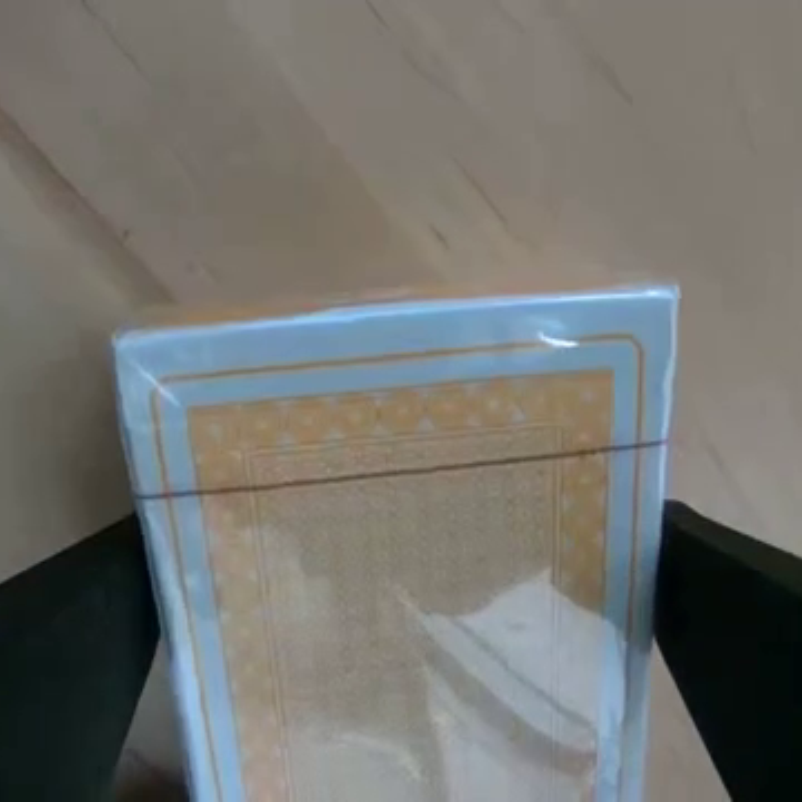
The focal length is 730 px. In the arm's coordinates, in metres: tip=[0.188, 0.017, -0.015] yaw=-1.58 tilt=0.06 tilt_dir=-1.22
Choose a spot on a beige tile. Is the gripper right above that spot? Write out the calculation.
Beige tile: pixel (395, 502)
Going straight down, the gripper lands at: (402, 533)
Offset right in the image ≈ -0.004 m
Offset up in the image ≈ 0.014 m
Image right, in the arm's axes = (cos(yaw), sin(yaw)) = (cos(-1.58), sin(-1.58)) = (-0.009, -1.000)
Image up, in the arm's axes = (-sin(yaw), cos(yaw)) = (1.000, -0.009)
Move = offset right × image right + offset up × image up = -0.004 × (-0.009, -1.000) + 0.014 × (1.000, -0.009) = (0.014, 0.004) m
Target = tip + move = (0.188, 0.017) + (0.014, 0.004) = (0.202, 0.021) m
Length of the move = √(0.014² + 0.004²) = 0.015 m
Lined up (within 0.02 m)? 0.015 < 0.02, so yes
